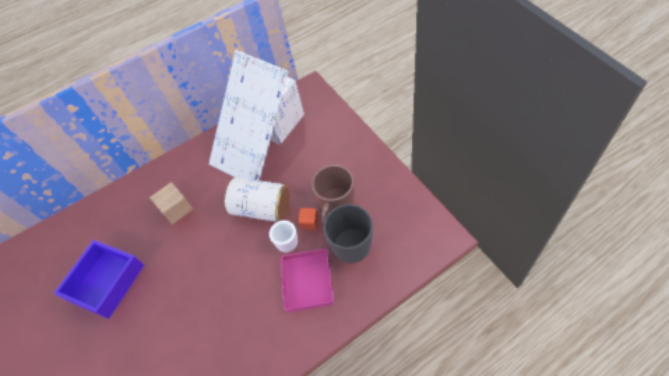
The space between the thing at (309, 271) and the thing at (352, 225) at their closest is 1.1 centimetres.
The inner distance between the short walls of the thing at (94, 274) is 10.1 centimetres.
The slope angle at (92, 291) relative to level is 0°.
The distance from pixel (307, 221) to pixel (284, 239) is 6.1 centimetres.
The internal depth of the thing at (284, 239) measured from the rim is 3.9 centimetres.
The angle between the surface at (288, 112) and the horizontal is 90°.
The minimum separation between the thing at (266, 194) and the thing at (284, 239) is 1.0 centimetres.
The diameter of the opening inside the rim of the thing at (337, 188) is 7.4 centimetres.
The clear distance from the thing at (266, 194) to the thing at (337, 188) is 5.6 centimetres.
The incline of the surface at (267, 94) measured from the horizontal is 45°.
